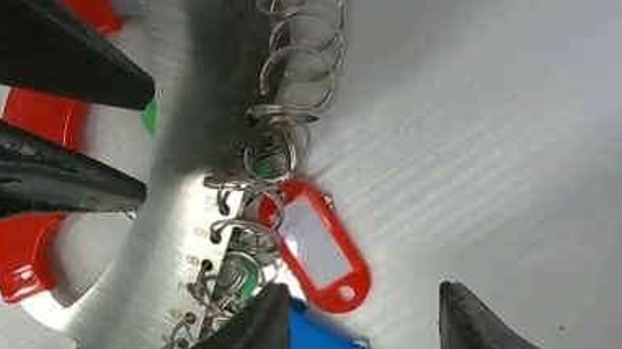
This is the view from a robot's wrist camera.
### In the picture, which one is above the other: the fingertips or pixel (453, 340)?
The fingertips appear above pixel (453, 340) in the picture.

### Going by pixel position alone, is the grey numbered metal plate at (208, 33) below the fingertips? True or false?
False.

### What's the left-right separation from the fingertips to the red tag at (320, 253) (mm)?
Close to 15 mm to the left.

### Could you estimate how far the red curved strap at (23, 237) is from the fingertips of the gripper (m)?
Close to 0.139 m.

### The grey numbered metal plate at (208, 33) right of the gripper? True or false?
False

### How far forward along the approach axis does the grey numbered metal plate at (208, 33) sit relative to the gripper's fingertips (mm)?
89 mm in the pointing direction.

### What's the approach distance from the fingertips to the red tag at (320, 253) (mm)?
About 44 mm, forward only.

